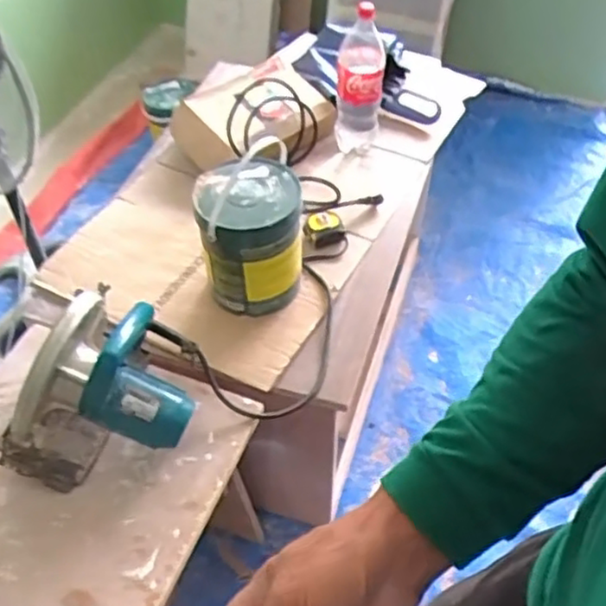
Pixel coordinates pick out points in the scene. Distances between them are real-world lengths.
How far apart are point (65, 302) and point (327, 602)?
90.5 centimetres

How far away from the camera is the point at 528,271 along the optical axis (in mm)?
1962

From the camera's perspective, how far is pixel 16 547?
2.937 feet

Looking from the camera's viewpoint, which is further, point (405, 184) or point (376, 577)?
point (405, 184)

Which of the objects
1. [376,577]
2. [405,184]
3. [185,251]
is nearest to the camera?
[376,577]

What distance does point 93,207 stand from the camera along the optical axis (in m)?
2.039

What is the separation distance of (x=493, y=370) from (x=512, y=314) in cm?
147.8

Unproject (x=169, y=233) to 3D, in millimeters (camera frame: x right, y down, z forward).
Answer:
(-259, -134, 1313)

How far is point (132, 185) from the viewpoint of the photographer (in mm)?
1375

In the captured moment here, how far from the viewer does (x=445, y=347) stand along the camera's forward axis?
5.810 feet

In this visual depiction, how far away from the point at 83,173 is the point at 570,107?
1732mm

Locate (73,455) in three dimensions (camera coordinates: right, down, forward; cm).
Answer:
(-33.2, 21.9, 97.6)

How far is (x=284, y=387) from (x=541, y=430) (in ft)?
2.267

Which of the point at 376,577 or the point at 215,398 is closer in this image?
the point at 376,577

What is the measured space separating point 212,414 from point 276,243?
281mm

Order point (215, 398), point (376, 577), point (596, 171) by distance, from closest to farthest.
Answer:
point (376, 577) → point (215, 398) → point (596, 171)

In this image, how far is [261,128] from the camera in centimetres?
144.6

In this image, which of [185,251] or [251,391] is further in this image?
[185,251]

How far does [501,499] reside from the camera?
41.9 centimetres

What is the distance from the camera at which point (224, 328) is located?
3.737ft

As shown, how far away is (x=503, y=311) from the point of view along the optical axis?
1.860 meters

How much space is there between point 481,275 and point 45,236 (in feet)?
4.316

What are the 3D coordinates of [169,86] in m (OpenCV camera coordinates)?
(-0.417, -0.675, 2.114)
